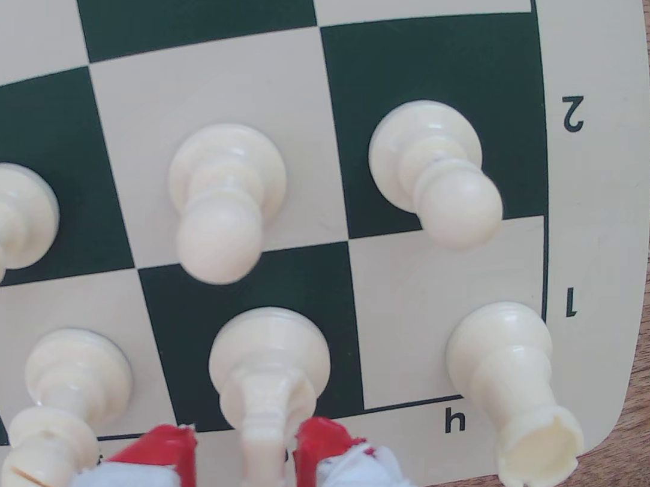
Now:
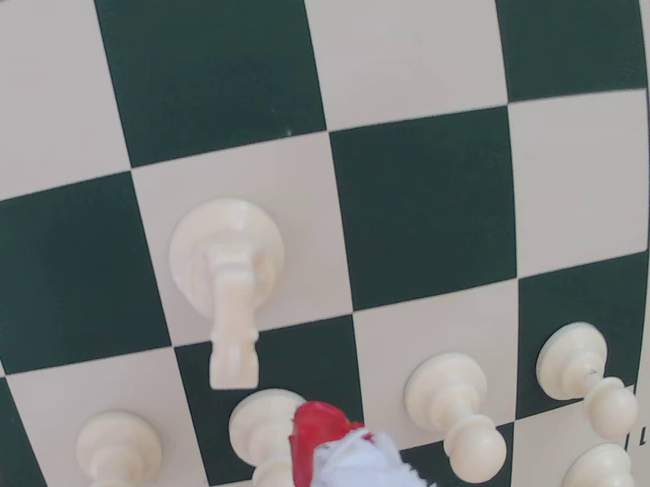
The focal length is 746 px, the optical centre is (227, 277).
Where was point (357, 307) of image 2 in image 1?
[99, 57]
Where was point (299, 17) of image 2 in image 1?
out of view
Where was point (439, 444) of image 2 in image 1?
hidden
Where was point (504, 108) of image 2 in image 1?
out of view
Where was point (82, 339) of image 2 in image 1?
out of view
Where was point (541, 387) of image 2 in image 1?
[386, 193]
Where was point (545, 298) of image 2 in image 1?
[371, 59]
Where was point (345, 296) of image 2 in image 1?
[83, 44]
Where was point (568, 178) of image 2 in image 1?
out of view
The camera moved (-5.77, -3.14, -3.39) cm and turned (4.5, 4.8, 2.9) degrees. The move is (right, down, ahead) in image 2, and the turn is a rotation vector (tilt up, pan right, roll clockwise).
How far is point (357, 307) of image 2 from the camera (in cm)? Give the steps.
In image 1: (99, 57)
Lens distortion: too large to triangulate
Estimated depth: about 14.8 cm
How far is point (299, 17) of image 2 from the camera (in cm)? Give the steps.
In image 1: out of view, so can't triangulate
Estimated depth: about 12.5 cm
